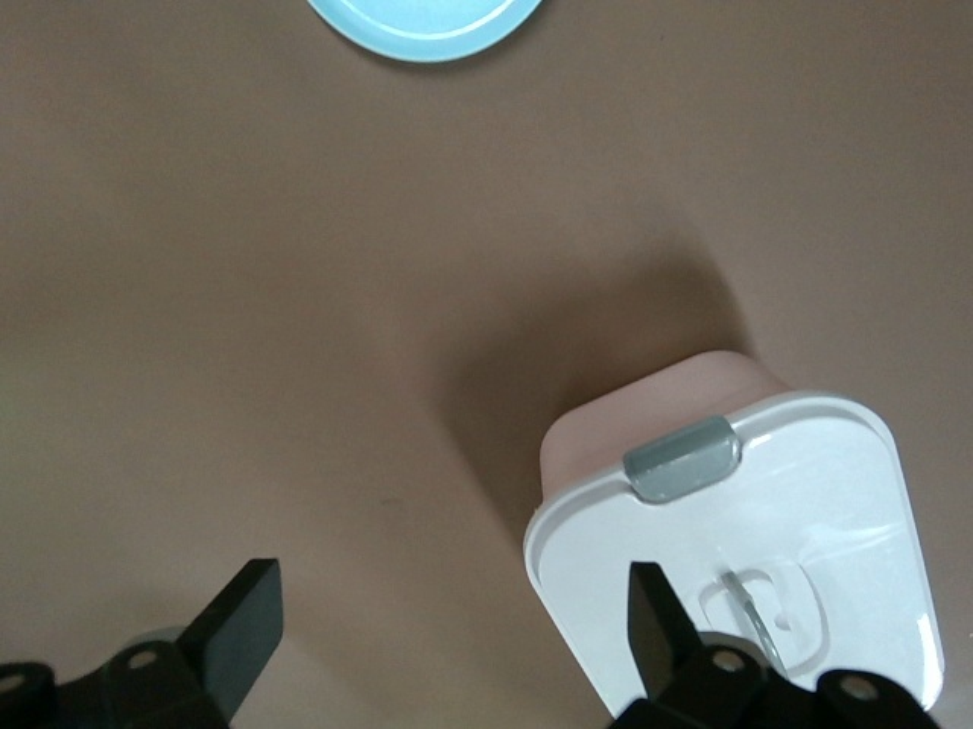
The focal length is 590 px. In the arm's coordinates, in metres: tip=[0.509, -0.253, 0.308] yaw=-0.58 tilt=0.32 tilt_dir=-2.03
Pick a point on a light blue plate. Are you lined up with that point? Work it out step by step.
Light blue plate: at (427, 31)
Spot straight below the gripper: (459, 290)
Offset right in the image ≈ -0.013 m
Offset up in the image ≈ 0.175 m
Image right, in the arm's axes = (cos(yaw), sin(yaw)) = (cos(-0.58), sin(-0.58)) = (0.836, -0.548)
Image up, in the arm's axes = (-sin(yaw), cos(yaw)) = (0.548, 0.836)
Move = offset right × image right + offset up × image up = -0.013 × (0.836, -0.548) + 0.175 × (0.548, 0.836) = (0.085, 0.153) m
Target = tip + move = (0.509, -0.253) + (0.085, 0.153) = (0.594, -0.100) m
Length of the move = √(0.085² + 0.153²) = 0.175 m
Lined up (within 0.02 m)? 0.175 ≥ 0.02, so no
